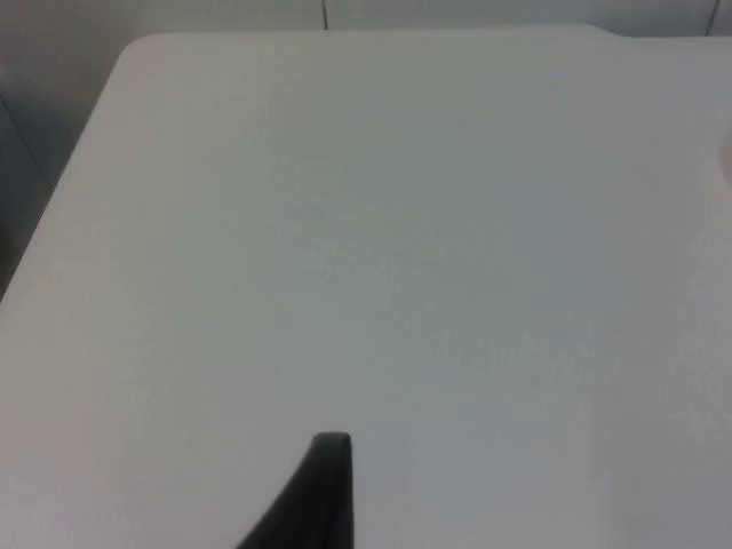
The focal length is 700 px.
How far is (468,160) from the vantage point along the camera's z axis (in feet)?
1.965

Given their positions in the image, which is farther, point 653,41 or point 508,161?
point 653,41

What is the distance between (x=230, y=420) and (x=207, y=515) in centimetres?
6.1

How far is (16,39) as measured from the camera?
749 millimetres

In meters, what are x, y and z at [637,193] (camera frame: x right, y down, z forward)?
(0.213, -0.074, 0.563)

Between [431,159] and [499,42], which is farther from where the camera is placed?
[499,42]

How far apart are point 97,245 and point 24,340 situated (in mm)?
95

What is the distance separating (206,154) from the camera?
0.616 meters

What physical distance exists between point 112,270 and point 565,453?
34.5 centimetres

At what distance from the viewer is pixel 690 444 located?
0.421 m

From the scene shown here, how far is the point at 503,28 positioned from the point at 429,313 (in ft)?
1.275

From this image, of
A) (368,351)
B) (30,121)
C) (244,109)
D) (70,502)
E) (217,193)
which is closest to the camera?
(70,502)

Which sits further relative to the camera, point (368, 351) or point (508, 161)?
point (508, 161)

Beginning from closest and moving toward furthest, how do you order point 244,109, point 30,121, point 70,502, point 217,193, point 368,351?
1. point 70,502
2. point 368,351
3. point 217,193
4. point 244,109
5. point 30,121

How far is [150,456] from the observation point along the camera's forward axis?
0.424 m

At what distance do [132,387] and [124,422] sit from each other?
0.026 metres

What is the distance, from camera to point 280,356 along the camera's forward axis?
471mm

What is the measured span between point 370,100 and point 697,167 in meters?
0.291

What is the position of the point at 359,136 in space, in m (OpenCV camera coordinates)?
(-0.010, -0.134, 0.626)

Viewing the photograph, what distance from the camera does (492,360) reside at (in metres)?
0.464

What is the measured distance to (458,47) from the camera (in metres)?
0.716

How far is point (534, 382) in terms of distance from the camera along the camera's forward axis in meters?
0.453

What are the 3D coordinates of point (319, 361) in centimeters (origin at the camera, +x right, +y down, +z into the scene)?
(-3.4, 5.0, 46.7)
